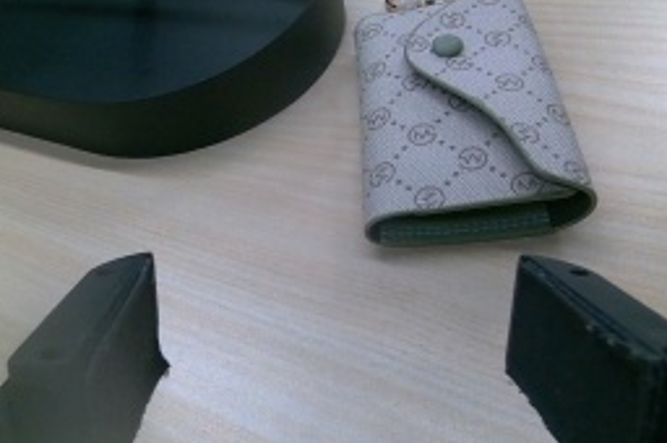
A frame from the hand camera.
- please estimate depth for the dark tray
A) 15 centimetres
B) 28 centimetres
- B)
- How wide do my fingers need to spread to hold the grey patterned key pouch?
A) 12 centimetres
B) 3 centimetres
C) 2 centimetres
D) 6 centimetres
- D)
